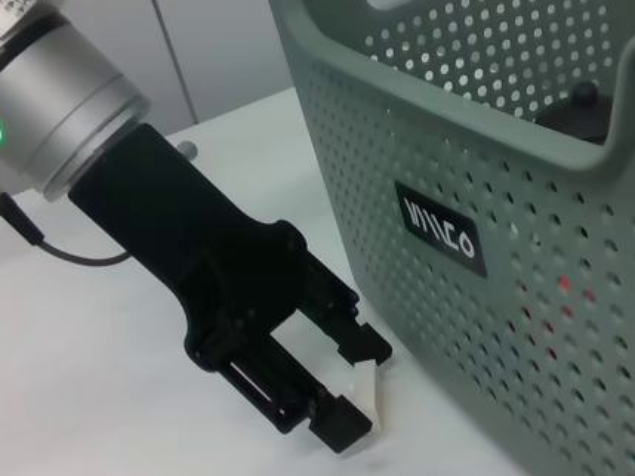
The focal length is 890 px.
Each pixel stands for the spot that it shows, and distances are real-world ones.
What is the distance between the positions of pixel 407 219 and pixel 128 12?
1.699 feet

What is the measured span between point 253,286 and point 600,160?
184 mm

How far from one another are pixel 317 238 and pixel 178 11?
340 mm

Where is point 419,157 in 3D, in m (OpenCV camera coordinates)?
(0.034, -0.027, 0.297)

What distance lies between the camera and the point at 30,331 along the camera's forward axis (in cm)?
52.6

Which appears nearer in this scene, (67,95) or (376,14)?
(67,95)

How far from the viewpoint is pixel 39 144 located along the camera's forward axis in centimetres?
33.6

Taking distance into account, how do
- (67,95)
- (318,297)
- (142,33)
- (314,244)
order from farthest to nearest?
(142,33) → (314,244) → (318,297) → (67,95)

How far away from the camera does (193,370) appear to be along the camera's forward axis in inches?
17.77

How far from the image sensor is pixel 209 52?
80.6 cm

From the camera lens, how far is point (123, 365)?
471mm

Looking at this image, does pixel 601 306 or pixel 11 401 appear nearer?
pixel 601 306

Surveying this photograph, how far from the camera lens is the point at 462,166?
268mm

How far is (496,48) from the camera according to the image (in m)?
0.479

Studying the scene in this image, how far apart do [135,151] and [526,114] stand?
24.5cm

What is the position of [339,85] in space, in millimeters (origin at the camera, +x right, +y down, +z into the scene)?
(8, -58, 339)

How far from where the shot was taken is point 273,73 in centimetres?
83.2

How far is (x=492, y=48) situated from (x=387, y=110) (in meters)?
0.200

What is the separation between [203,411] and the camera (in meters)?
0.421

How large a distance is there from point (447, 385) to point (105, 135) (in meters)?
0.167

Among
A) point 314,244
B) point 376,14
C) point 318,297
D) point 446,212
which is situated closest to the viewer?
point 446,212

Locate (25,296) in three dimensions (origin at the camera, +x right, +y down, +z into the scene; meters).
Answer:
(-0.176, 0.035, 0.563)

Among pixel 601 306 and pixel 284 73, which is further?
pixel 284 73
